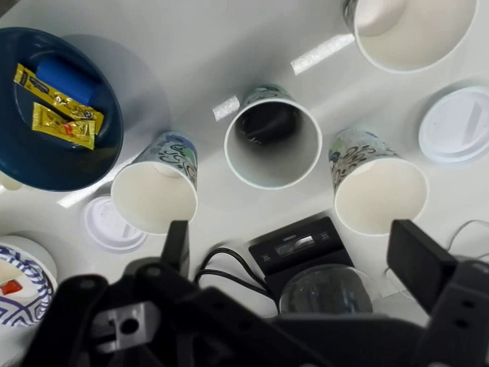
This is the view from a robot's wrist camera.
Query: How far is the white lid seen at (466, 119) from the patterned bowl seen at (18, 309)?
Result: Approx. 63 cm.
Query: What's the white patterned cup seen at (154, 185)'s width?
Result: Approx. 10 cm.
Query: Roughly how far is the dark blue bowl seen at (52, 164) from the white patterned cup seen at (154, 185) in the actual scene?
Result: Approx. 14 cm.
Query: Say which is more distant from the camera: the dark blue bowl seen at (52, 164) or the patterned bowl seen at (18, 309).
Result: The patterned bowl.
